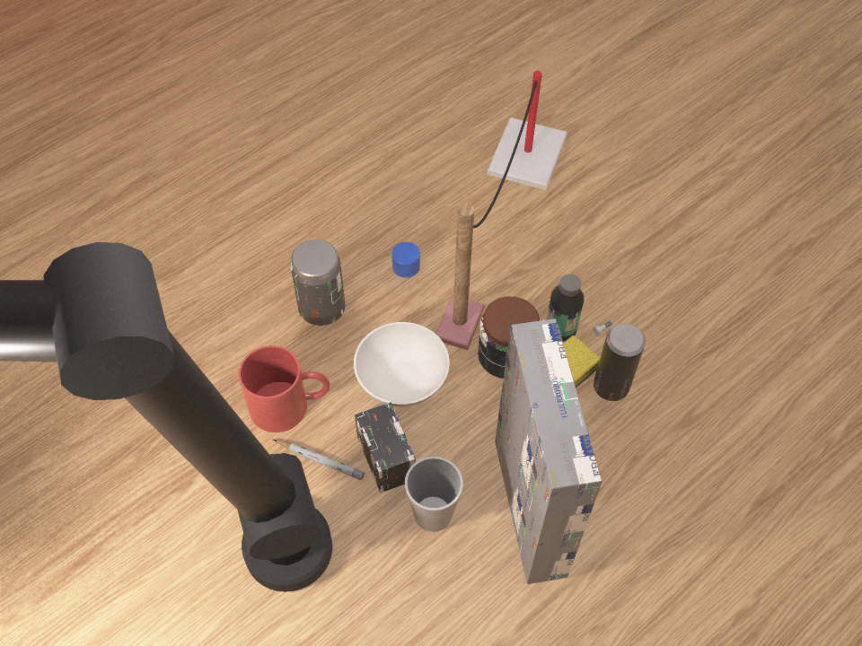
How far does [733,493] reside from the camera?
4.552 ft

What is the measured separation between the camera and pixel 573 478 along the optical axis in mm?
1067

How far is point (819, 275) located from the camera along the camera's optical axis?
5.215 ft

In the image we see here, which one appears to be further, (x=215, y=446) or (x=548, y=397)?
(x=548, y=397)

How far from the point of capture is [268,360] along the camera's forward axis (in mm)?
1419

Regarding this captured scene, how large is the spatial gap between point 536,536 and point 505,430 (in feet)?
0.562

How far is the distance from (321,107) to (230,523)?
0.779m

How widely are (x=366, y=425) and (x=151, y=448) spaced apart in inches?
12.30

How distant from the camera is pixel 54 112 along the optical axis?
1.770 m

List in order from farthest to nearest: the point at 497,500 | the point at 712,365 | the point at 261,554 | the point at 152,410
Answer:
the point at 712,365, the point at 497,500, the point at 261,554, the point at 152,410

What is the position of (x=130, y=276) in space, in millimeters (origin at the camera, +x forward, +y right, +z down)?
(808, -240, -37)

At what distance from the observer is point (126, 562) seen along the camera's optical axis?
132.8cm

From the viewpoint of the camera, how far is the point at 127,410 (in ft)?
4.759

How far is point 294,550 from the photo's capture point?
48.07 inches

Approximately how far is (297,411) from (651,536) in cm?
51.1

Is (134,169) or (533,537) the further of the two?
(134,169)

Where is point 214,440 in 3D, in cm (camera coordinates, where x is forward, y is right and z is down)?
(97.5, -20.9, 11.4)
